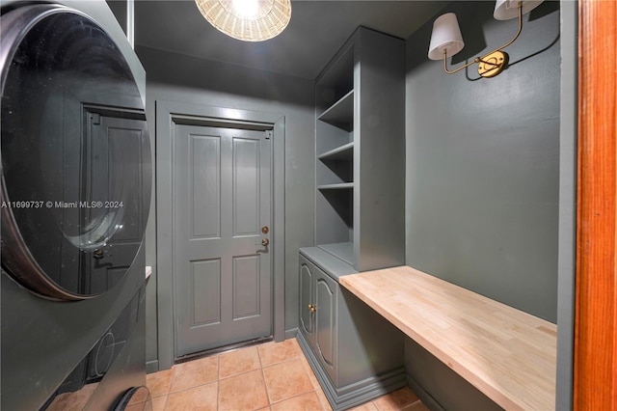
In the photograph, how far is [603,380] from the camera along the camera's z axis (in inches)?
13.3

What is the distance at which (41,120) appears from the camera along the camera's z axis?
1.30 ft

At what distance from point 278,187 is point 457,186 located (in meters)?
1.36

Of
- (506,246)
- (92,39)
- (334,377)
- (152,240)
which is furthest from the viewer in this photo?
(152,240)

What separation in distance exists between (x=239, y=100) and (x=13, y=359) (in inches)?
76.0

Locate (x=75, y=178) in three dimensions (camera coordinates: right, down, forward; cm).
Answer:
(-51, -6, 47)

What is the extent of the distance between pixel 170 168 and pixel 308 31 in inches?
57.0

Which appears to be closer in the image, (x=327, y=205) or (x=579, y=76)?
(x=579, y=76)

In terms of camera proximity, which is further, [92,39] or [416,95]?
[416,95]

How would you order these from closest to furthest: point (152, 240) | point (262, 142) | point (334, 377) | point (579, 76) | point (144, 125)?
point (579, 76)
point (144, 125)
point (334, 377)
point (152, 240)
point (262, 142)

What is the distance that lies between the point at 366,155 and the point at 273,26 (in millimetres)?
879

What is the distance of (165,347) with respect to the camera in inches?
67.2

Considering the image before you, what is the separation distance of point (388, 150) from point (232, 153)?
4.30 ft

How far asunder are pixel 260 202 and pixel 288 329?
1.24 m

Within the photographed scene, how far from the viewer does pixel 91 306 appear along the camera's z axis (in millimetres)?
544

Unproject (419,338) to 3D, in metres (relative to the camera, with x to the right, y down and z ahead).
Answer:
(0.42, 0.50, 0.81)

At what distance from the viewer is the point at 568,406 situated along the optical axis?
0.37 m

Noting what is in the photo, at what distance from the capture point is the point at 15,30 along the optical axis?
1.15 feet

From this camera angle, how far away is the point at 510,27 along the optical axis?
1.00 meters

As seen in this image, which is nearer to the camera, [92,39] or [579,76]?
[579,76]

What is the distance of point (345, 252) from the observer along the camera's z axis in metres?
1.85

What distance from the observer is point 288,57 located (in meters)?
1.77

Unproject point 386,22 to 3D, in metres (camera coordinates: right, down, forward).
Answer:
(0.51, -1.20, 1.41)
